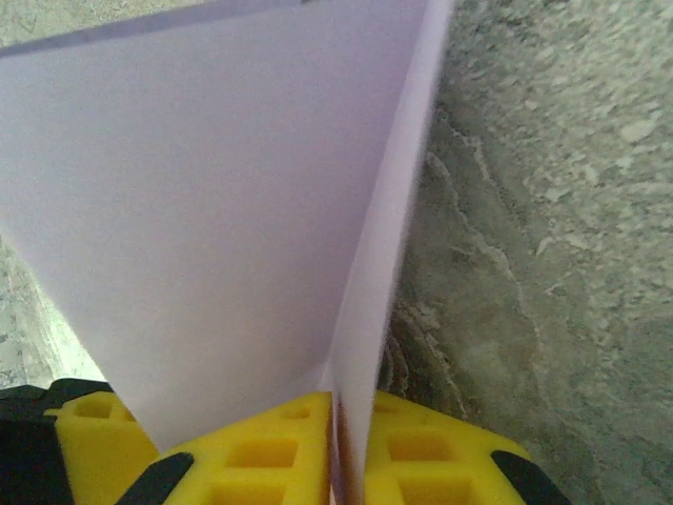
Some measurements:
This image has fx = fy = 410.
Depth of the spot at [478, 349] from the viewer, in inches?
3.1 in

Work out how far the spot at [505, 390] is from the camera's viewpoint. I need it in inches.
3.1 in

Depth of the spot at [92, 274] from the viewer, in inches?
3.7 in

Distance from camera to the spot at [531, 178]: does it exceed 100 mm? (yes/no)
No

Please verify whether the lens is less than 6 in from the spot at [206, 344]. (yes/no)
Yes

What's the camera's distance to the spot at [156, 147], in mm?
85 mm

